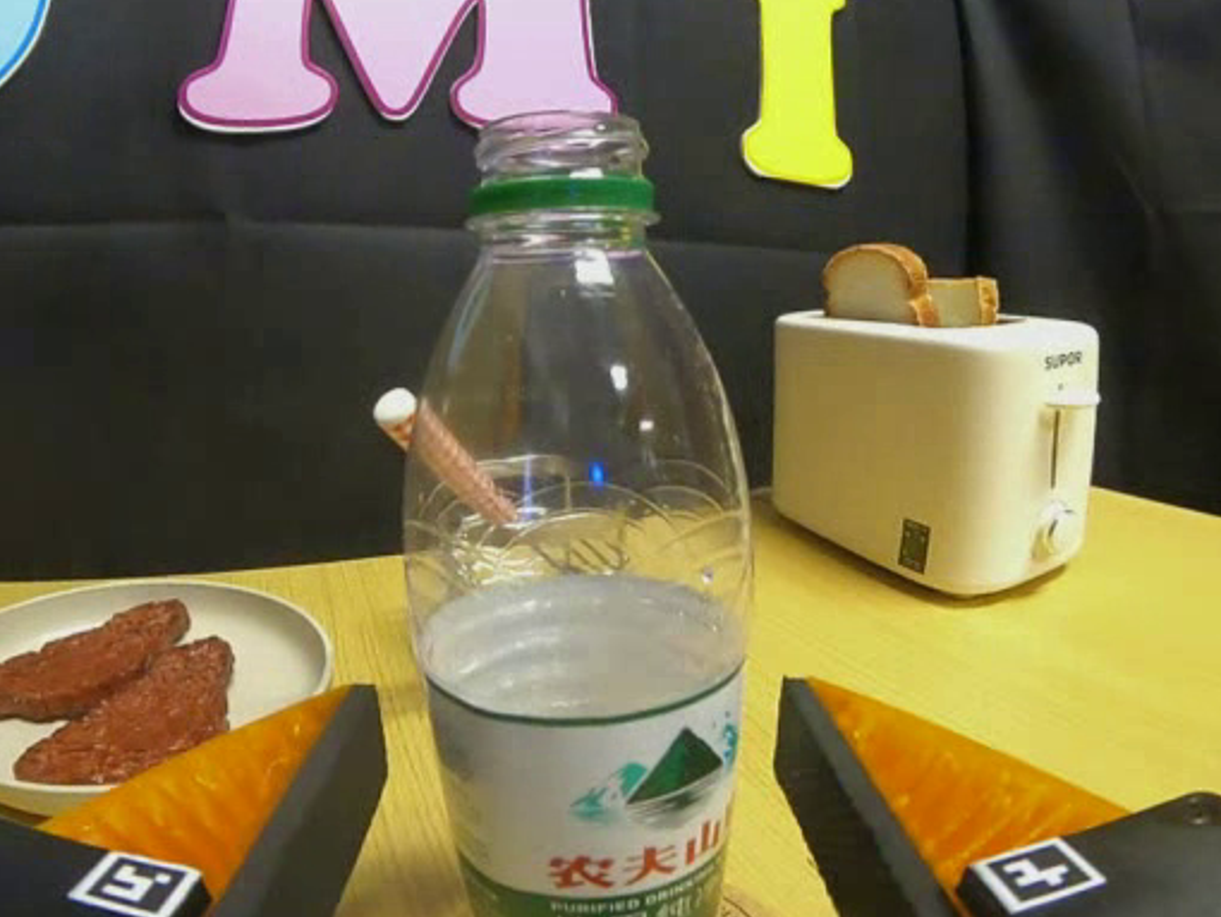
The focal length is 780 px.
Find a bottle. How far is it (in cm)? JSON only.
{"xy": [578, 563], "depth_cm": 11.7}
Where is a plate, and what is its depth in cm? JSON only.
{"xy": [274, 640], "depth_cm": 32.9}
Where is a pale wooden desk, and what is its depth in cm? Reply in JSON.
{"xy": [1145, 659], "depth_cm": 29.2}
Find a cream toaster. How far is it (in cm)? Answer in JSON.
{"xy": [942, 444], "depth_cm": 37.8}
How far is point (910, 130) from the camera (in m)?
0.84
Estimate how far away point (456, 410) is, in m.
0.12
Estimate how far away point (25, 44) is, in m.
0.38
